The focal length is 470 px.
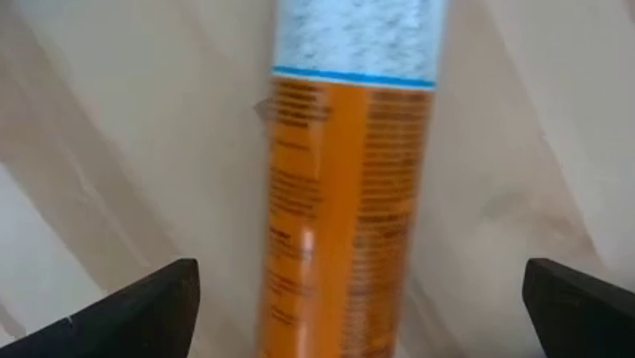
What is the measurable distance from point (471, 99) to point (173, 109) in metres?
0.109

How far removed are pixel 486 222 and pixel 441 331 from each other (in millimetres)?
50

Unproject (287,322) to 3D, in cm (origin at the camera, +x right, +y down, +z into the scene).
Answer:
(-0.9, 4.4, 14.4)

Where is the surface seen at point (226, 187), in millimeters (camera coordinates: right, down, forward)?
(-34, 3, 178)

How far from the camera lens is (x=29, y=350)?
6.4 centimetres

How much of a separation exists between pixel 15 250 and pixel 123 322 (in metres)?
0.138

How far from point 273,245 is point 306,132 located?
38 millimetres

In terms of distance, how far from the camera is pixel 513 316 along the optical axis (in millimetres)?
196

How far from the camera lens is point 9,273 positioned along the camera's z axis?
18.3cm

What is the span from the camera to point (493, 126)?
0.576 ft

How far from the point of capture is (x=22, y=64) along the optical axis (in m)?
0.164

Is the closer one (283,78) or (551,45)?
(283,78)

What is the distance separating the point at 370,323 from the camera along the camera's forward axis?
145mm

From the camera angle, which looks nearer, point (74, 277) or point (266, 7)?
point (266, 7)

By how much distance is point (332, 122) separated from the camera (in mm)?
126

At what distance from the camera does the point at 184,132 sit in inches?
6.77

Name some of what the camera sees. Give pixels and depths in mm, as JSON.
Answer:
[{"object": "orange tube", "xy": [345, 221], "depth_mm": 132}]
